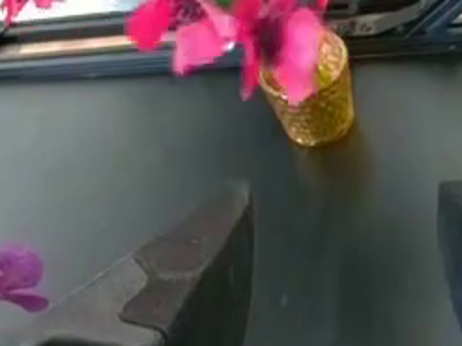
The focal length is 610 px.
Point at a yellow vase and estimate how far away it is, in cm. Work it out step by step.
Location: (315, 120)
Edges: (278, 114), (350, 75)
Size in pixels = sqrt((350 - 278)^2 + (114 - 75)^2) = 82 px
Real size ≈ 6.6 cm
Distance from the camera = focal length * real size / size in pixels = 610 * 6.6 / 82 = 49.1 cm
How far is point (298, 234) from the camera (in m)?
0.461
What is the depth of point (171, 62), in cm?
61.1
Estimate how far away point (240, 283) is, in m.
0.089
